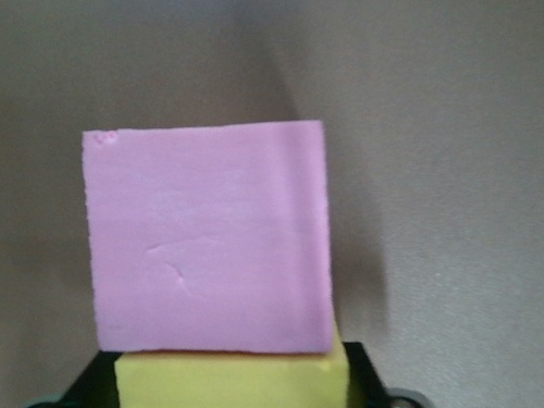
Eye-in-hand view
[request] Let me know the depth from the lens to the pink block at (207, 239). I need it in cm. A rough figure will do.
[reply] About 11 centimetres from the camera.
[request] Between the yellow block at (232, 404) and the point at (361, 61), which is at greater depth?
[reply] My answer is the point at (361, 61).
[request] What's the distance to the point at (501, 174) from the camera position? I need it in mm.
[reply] That's 157 millimetres.
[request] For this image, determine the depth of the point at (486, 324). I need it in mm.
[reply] Depth: 161 millimetres.
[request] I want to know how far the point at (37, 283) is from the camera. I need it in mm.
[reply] About 173 millimetres.
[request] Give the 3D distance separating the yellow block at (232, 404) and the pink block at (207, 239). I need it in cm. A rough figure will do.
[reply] They're about 4 centimetres apart.
